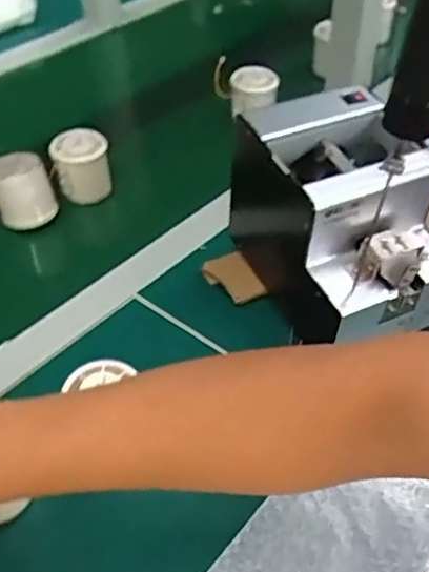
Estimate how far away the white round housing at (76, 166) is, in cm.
70.3
